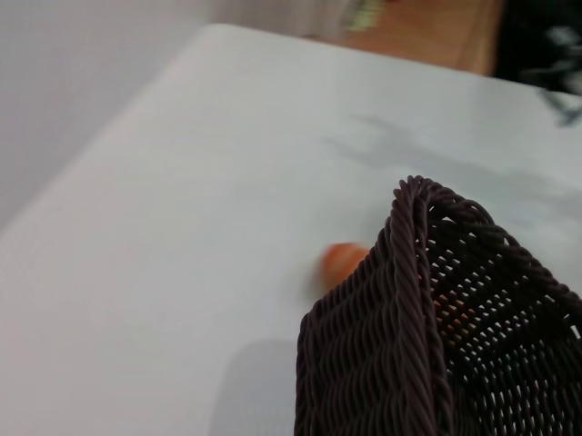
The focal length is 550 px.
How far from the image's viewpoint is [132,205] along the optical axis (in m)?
0.65

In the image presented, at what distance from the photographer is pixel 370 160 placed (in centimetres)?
74.0

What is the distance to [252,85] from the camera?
85.2 centimetres

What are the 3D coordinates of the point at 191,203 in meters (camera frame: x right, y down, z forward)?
(-0.111, -0.020, 0.655)

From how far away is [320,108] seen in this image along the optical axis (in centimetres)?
81.9

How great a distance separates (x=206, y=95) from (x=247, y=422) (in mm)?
518

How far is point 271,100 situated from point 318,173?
0.17 m

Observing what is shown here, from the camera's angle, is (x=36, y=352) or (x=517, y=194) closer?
(x=36, y=352)

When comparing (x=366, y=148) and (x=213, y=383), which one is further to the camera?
(x=366, y=148)

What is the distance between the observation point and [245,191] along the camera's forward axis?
0.68 metres

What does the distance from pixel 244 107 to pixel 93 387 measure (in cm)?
46.9

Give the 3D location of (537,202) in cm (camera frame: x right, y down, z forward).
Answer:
(32.0, -2.3, 70.7)

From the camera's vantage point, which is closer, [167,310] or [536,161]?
[167,310]

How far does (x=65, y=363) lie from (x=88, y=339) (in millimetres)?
31

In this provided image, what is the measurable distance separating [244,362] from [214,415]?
0.06 metres

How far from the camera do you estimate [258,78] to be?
0.87 m

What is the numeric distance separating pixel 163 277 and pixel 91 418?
16.4cm

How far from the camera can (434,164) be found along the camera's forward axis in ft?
2.44

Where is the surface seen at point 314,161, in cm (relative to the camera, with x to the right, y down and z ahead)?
(3.9, -7.8, 73.0)

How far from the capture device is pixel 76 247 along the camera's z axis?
58.1 cm

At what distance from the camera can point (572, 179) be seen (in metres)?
0.74
